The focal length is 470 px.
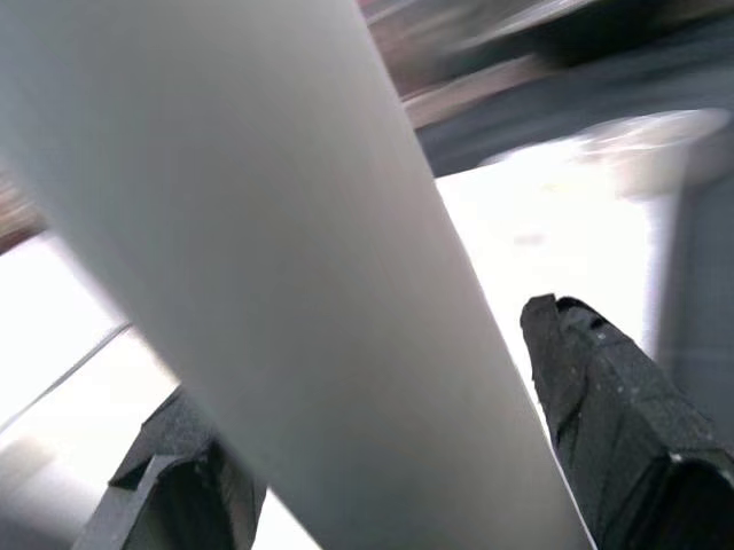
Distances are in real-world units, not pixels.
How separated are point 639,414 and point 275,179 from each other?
5.7 cm

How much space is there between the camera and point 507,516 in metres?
0.067

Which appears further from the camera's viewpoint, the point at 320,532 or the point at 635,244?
the point at 635,244

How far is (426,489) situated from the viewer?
0.200 ft

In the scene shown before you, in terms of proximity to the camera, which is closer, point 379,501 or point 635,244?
point 379,501

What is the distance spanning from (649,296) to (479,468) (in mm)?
234

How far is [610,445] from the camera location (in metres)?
0.068

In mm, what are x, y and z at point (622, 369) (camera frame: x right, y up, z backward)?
(37, -14, -68)

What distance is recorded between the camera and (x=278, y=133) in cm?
5.8

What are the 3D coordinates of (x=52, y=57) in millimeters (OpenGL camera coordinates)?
(-36, 24, -52)

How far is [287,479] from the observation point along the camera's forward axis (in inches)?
2.50

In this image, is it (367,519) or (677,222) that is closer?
(367,519)

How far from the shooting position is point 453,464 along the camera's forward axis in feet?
0.203

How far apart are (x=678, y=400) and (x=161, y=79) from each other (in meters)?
0.079

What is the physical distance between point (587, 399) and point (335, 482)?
4.2cm

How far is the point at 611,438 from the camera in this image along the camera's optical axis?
0.067 metres

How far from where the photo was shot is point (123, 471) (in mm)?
62
